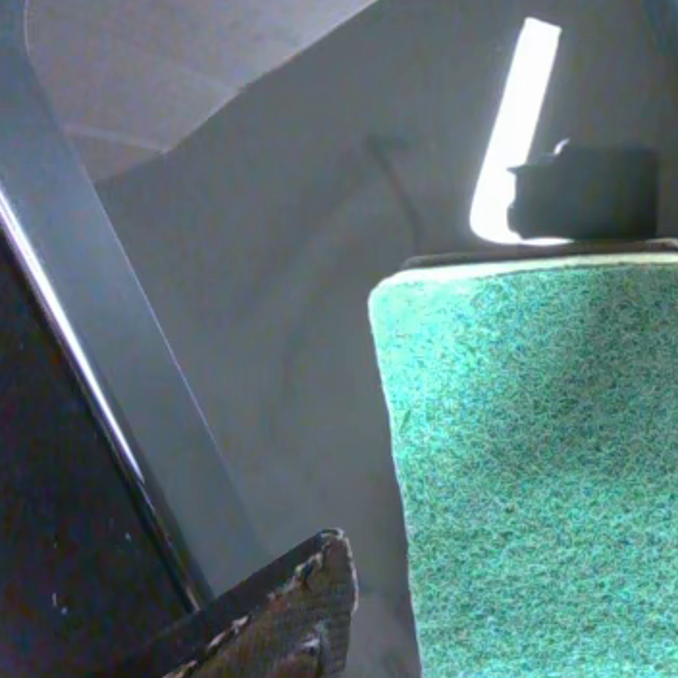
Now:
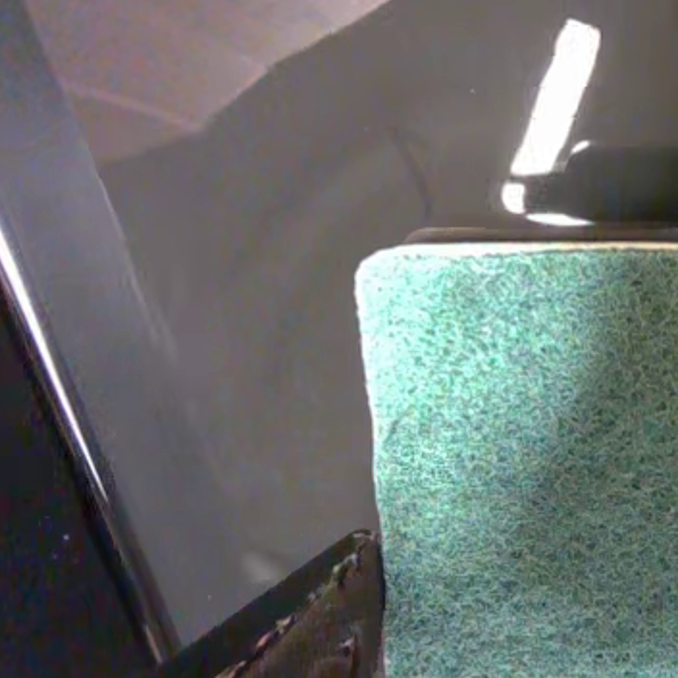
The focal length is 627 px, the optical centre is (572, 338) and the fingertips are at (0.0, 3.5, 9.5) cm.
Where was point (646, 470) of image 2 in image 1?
[604, 436]
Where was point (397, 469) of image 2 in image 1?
[411, 450]
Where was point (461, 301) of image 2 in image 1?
[451, 316]
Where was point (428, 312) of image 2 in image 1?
[426, 326]
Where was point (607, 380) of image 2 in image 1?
[569, 368]
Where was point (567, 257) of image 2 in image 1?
[530, 276]
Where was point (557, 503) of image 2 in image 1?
[538, 467]
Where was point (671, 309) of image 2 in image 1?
[612, 310]
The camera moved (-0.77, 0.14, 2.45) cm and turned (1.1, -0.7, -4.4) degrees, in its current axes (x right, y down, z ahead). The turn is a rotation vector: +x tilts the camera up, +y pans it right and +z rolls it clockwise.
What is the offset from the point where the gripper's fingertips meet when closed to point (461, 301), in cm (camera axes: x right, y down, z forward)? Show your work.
Same point in image 1: (451, 316)
Lens distortion: small
Corrected for the turn = (451, 316) rotated by (-1.1, 0.7, 4.4) degrees = (461, 319)
Shift in y = 319 - 301 = 18 px
Pixels from centre = 319 - 338 = -19 px
Depth = (focal length * move down - pixels from centre * move ahead) / shift = (627 * 0.14 - (-19) * 2.45) / 18 = (87.78 - (-46.55)) / 18 = 134.33 / 18 = 7.5 cm
Right of the camera = (x - centre x) * depth / focal length = (461 - 572) * 7.5 / 627 = -1.3 cm
Down from the camera = (y - centre y) * depth / focal length = (301 - 338) * 7.5 / 627 = -0.4 cm
Offset = (right, down, depth) - fingertips = (-1.3, -0.4, 7.5) - (0.0, 3.5, 9.5) = (-1.3, -3.9, -2.0) cm
If I closed now, would that point be between the fingertips? no
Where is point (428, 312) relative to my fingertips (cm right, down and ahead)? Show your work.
Same point in image 1: (426, 326)
Lens distortion: small
Corrected for the turn = (426, 326) rotated by (-1.1, 0.7, 4.4) degrees = (435, 327)
Shift in y = 327 - 312 = 15 px
Pixels from centre = 327 - 338 = -11 px
Depth = (focal length * move down - pixels from centre * move ahead) / shift = (627 * 0.14 - (-11) * 2.45) / 15 = (87.78 - (-26.95)) / 15 = 114.73 / 15 = 7.6 cm
Right of the camera = (x - centre x) * depth / focal length = (428 - 572) * 7.6 / 627 = -1.7 cm
Down from the camera = (y - centre y) * depth / focal length = (312 - 338) * 7.6 / 627 = -0.3 cm
Offset = (right, down, depth) - fingertips = (-1.7, -0.3, 7.6) - (0.0, 3.5, 9.5) = (-1.7, -3.8, -1.9) cm
If I closed now, would that point be between the fingertips? no
